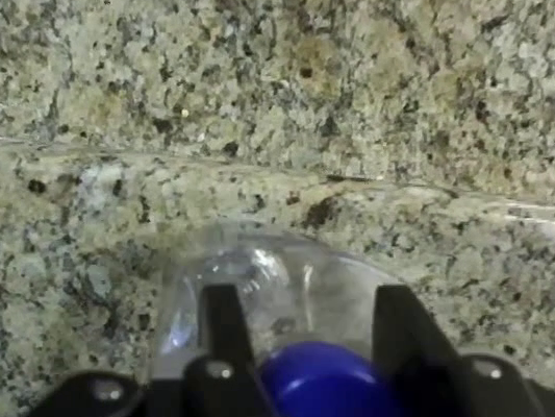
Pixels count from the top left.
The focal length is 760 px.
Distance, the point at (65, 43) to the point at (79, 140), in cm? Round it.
About 5cm.
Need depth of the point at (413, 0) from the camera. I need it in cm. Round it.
About 43cm.
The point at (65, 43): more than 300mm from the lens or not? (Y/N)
Y.
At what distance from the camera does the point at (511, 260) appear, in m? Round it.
0.34m, roughly.
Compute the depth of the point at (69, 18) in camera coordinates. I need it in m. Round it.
0.41m or so.
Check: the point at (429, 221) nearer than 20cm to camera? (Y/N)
N.
